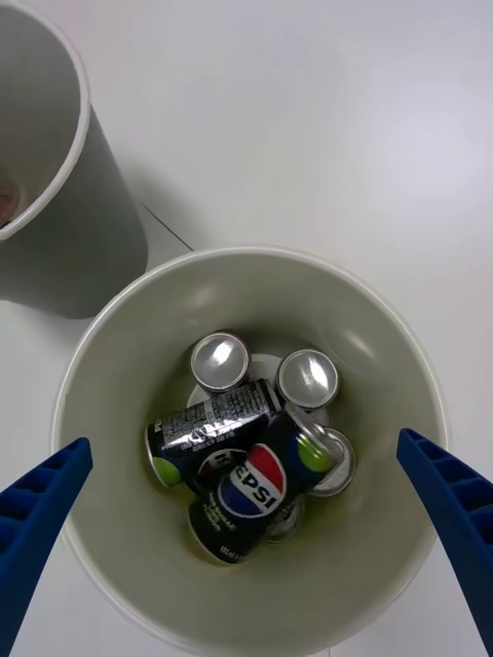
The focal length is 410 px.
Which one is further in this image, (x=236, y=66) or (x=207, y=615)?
(x=236, y=66)

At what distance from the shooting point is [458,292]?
44.5cm

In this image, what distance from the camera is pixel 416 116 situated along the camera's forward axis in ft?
1.67

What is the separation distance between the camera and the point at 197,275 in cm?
25.3

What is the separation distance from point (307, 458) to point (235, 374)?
11.0 centimetres

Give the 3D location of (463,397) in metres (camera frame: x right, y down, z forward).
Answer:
(0.230, 0.069, 0.416)

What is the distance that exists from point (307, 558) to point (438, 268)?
342 millimetres

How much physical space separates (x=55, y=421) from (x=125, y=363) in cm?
6.8

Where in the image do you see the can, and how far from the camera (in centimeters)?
(250, 482), 25.5 centimeters

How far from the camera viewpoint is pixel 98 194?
309 millimetres

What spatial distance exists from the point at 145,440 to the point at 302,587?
0.15 m

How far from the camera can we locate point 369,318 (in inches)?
9.51

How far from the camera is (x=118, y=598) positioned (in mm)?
195

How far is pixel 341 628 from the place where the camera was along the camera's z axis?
0.19 m

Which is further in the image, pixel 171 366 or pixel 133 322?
pixel 171 366

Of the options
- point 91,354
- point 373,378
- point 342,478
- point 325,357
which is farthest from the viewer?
point 325,357

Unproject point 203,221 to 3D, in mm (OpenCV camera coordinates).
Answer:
(-46, -133, 487)

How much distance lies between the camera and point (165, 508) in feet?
0.96
